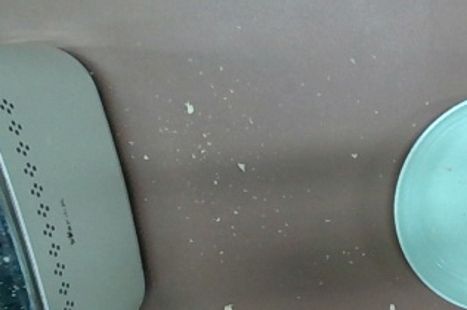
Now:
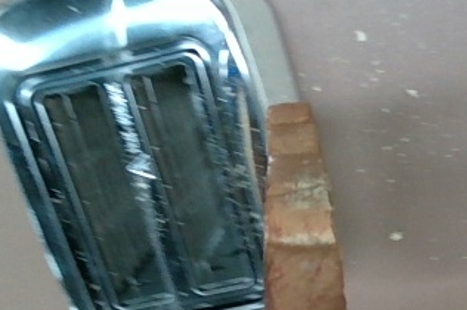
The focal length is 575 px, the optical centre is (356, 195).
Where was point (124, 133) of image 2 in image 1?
out of view
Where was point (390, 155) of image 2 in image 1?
[221, 227]
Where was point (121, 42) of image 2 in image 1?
out of view
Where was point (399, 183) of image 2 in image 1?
[230, 255]
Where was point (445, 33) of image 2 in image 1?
[274, 110]
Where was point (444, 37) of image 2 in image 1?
[272, 114]
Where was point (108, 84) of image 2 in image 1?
out of view
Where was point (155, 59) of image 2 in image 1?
out of view
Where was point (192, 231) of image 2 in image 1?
out of view
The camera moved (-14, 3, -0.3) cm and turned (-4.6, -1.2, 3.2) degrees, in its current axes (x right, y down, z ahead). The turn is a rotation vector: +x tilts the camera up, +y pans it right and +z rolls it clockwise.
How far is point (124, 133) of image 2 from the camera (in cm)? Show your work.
Match in image 1: out of view, so can't triangulate
Depth ≈ 32.3 cm
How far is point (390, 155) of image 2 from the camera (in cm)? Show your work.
Match in image 1: (221, 227)
Lens distortion: small
Corrected for the turn = (221, 227) rotated by (4.6, 1.2, -3.2) degrees = (235, 188)
Parallax in x = 235 - 390 = -155 px
Pixels from centre = 235 - 356 = -121 px
Depth = (focal length * move right - pixels from centre * move ahead) / parallax = (575 * (-14) - (-121) * (-0.3)) / (-155) = (-8050 - 36.3) / (-155) = -8086.3 / (-155) = 52.2 cm
